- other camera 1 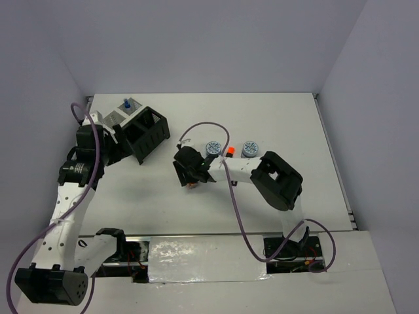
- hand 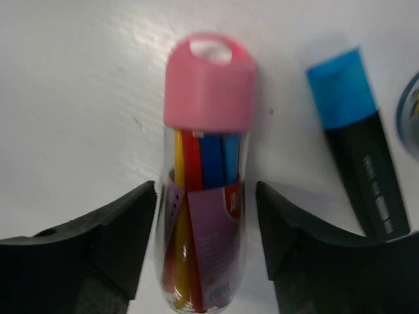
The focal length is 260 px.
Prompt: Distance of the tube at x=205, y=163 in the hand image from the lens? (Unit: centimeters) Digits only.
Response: 10.9

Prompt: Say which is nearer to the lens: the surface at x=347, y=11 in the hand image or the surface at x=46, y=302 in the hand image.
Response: surface at x=46, y=302 in the hand image

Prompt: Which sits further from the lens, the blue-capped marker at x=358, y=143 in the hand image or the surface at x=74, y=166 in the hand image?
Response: surface at x=74, y=166 in the hand image

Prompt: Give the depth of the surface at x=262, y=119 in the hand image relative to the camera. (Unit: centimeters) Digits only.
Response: 14.2

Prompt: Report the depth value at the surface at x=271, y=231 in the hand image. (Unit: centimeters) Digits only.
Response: 10.8

